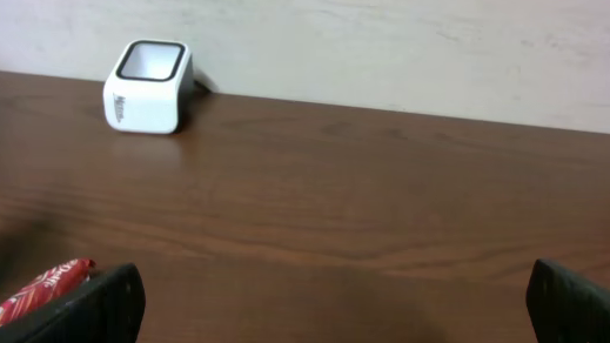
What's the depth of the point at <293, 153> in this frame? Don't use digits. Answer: forty-seven centimetres
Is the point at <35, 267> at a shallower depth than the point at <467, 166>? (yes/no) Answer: yes
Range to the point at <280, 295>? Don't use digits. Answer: twenty-nine centimetres
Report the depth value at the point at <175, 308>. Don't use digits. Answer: twenty-eight centimetres
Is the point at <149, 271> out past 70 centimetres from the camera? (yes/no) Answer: no
